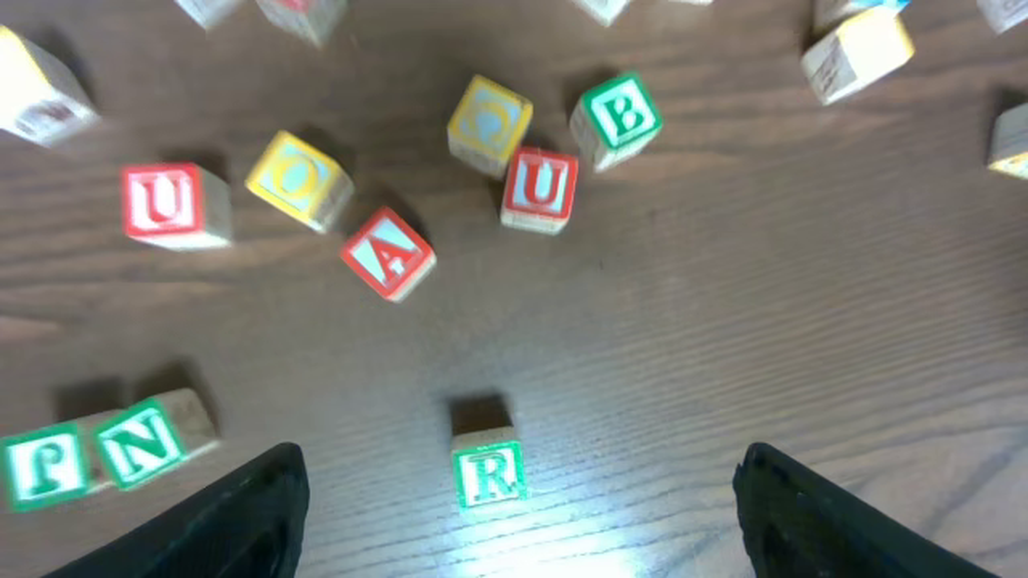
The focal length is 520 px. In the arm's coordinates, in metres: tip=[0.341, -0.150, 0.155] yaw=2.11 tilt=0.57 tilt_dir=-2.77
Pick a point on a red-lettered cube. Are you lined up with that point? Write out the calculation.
Red-lettered cube: at (387, 251)
Spot straight below the gripper: (479, 392)
Offset right in the picture ≈ -0.041 m
Offset up in the picture ≈ 0.063 m
Picture right, in the arm's axes = (cos(yaw), sin(yaw)) = (cos(2.11), sin(2.11)) = (-0.513, 0.858)
Picture up, in the arm's axes = (-sin(yaw), cos(yaw)) = (-0.858, -0.513)
Move = offset right × picture right + offset up × picture up = -0.041 × (-0.513, 0.858) + 0.063 × (-0.858, -0.513) = (-0.033, -0.067) m
New position = tip + move = (0.341, -0.150) + (-0.033, -0.067) = (0.308, -0.217) m
Distance to move = √((-0.033)² + (-0.067)²) = 0.075 m
Lined up (within 0.02 m)? 0.075 ≥ 0.02, so no
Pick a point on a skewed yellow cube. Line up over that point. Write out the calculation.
Skewed yellow cube: at (297, 179)
Spot straight below the gripper: (479, 392)
Offset right in the picture ≈ -0.081 m
Offset up in the picture ≈ 0.093 m
Picture right, in the arm's axes = (cos(yaw), sin(yaw)) = (cos(2.11), sin(2.11)) = (-0.513, 0.858)
Picture up, in the arm's axes = (-sin(yaw), cos(yaw)) = (-0.858, -0.513)
Move = offset right × picture right + offset up × picture up = -0.081 × (-0.513, 0.858) + 0.093 × (-0.858, -0.513) = (-0.038, -0.117) m
New position = tip + move = (0.341, -0.150) + (-0.038, -0.117) = (0.303, -0.267) m
Distance to move = √((-0.038)² + (-0.117)²) = 0.123 m
Lined up before moving (within 0.02 m)? 0.123 ≥ 0.02, so no
